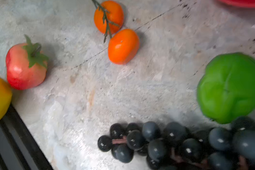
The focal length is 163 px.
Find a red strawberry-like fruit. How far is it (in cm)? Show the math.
Pixel: (25, 70)
Opposite edges: (7, 81), (41, 52)
Apparent span = √((41 - 7)² + (81 - 52)²) = 45 px
True span ≈ 5.9 cm
Distance from the camera = focal length · true span / apparent span = 163 · 5.9 / 45 = 21.4 cm
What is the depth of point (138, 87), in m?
0.208
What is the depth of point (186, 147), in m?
0.136
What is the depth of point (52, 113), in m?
0.236
